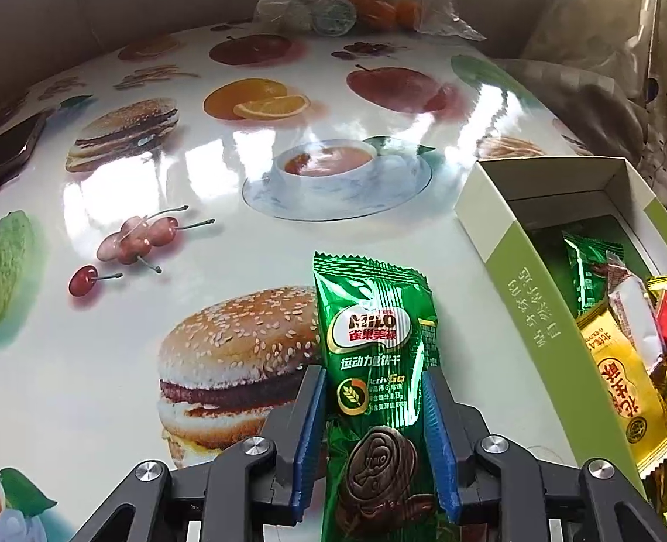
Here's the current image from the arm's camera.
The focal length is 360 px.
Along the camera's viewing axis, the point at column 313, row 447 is 8.8 cm out.
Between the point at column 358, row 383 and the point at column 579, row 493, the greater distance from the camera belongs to the point at column 358, row 383.
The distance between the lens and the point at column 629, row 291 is 12.9 cm.
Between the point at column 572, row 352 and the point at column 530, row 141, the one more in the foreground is the point at column 572, row 352.
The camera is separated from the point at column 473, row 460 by 7.0 cm.
